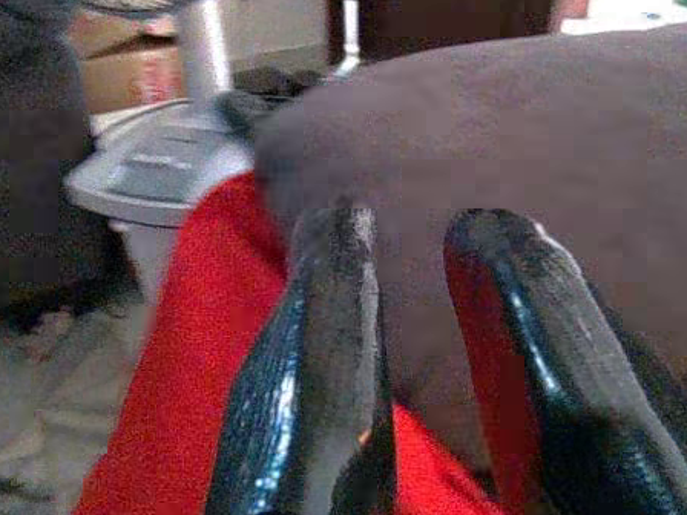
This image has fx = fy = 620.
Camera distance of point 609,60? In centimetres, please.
Its depth is about 40.8 centimetres.
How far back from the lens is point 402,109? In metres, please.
Looks like 0.353 metres.
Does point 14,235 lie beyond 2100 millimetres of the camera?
No.
